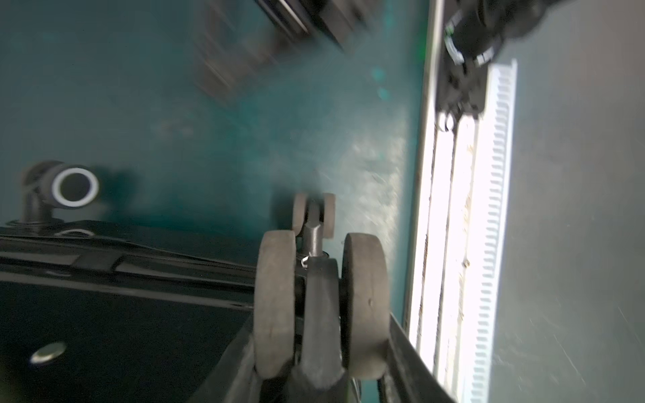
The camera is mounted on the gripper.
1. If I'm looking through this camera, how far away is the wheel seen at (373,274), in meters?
0.077
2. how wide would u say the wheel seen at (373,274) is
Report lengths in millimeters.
14
